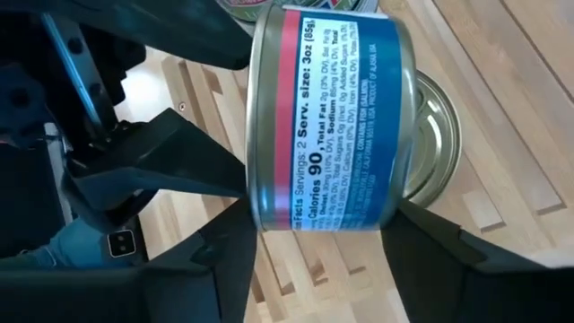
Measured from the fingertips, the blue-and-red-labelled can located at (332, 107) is 0.046m away.
